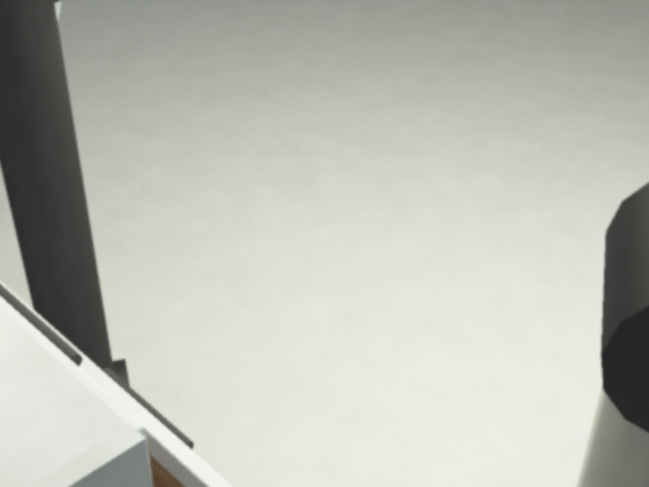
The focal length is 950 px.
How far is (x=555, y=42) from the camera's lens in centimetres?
214.9

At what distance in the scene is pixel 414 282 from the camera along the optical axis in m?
1.436

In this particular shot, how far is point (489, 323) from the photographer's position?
53.70 inches

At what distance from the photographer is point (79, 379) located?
0.484 meters

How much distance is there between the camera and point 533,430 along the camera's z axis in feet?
3.929
